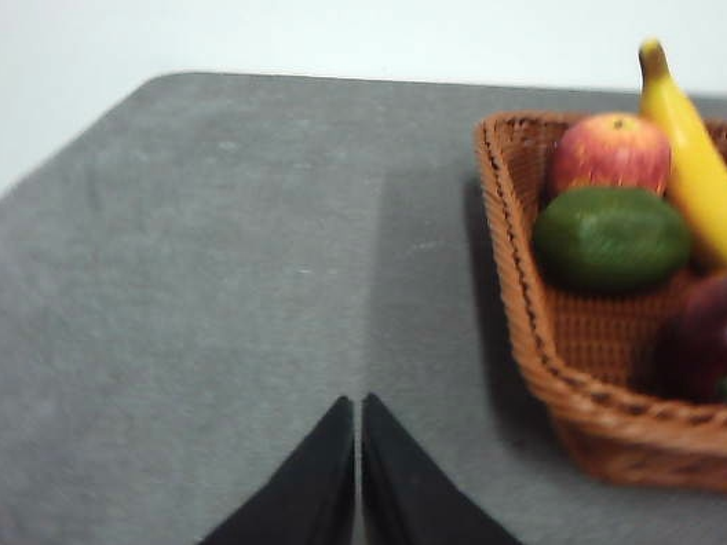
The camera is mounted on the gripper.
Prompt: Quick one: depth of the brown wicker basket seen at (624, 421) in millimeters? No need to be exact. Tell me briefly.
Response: Roughly 202 mm.

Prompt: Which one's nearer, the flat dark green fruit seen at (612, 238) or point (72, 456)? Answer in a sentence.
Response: Pretty sure it's point (72, 456).

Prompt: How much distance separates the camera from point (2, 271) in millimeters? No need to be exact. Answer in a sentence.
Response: It's roughly 361 mm from the lens.

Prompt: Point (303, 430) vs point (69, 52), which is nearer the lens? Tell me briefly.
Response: Closer: point (303, 430)

